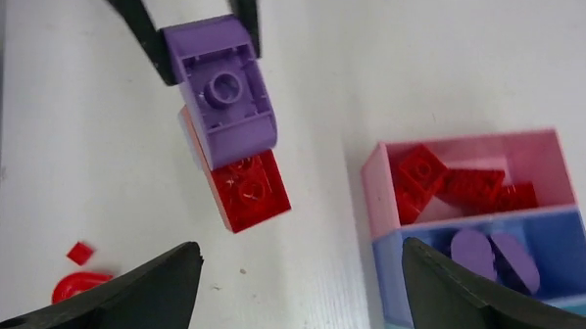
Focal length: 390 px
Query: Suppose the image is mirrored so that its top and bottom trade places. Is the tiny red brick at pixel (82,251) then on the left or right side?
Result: left
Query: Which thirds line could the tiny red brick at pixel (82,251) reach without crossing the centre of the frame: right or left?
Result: left
